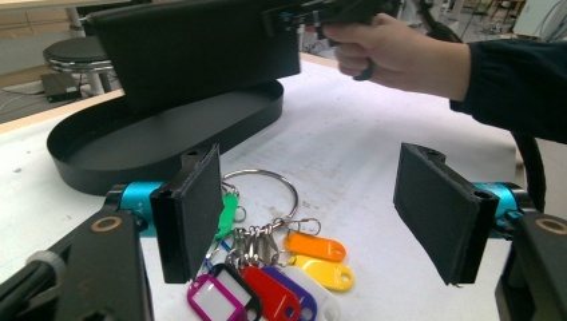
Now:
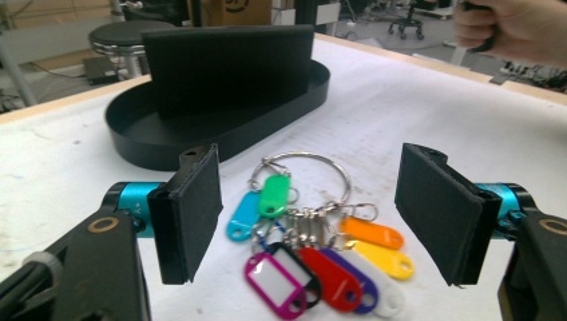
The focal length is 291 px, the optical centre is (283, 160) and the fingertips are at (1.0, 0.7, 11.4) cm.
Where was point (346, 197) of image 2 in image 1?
[293, 213]
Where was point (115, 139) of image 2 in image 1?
[59, 167]
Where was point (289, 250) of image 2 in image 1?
[231, 271]
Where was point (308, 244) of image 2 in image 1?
[251, 262]
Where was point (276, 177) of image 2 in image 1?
[225, 196]
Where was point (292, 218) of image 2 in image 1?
[238, 237]
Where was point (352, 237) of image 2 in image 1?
[296, 252]
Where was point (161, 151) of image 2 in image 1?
[109, 177]
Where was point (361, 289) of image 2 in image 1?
[300, 304]
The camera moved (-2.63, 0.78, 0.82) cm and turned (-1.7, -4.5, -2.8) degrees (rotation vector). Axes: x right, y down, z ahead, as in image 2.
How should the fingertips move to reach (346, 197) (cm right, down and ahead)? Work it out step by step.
Same point in image 1: (293, 213)
Lens distortion: small
With the camera's turn undone = (293, 213) rotated by (1.7, 4.5, 2.8) degrees = (313, 205)
Parallax in x = 313 − 346 = -33 px
Pixels from centre = 313 − 283 = 30 px
Depth = (focal length × move right − pixels from centre × move ahead) ÷ parallax = (291 × (-2.63) − 30 × 0.82) ÷ (-33) = (-765.33 − 24.6) ÷ (-33) = -789.93 ÷ (-33) = 23.9 cm
Right of the camera = (x − centre x) × depth ÷ focal length = (346 − 283) × 23.9 ÷ 291 = 5.2 cm
Down from the camera = (y − centre y) × depth ÷ focal length = (197 − 160) × 23.9 ÷ 291 = 3.0 cm
Offset = (right, down, depth) − fingertips = (5.2, 3.0, 23.9) − (1.0, 0.7, 11.4) = (4.2, 2.3, 12.5) cm
Would closing now pinch that exact spot? no
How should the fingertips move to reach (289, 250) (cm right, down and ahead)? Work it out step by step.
Same point in image 1: (231, 271)
Lens distortion: small
With the camera's turn undone = (231, 271) rotated by (1.7, 4.5, 2.8) degrees = (250, 258)
Parallax in x = 250 − 289 = -39 px
Pixels from centre = 250 − 283 = -33 px
Depth = (focal length × move right − pixels from centre × move ahead) ÷ parallax = (291 × (-2.63) − (-33) × 0.82) ÷ (-39) = (-765.33 − (-27.06)) ÷ (-39) = -738.27 ÷ (-39) = 18.9 cm
Right of the camera = (x − centre x) × depth ÷ focal length = (289 − 283) × 18.9 ÷ 291 = 0.4 cm
Down from the camera = (y − centre y) × depth ÷ focal length = (250 − 160) × 18.9 ÷ 291 = 5.8 cm
Offset = (right, down, depth) − fingertips = (0.4, 5.8, 18.9) − (1.0, 0.7, 11.4) = (-0.6, 5.1, 7.5) cm
Would closing now pinch that exact spot? no
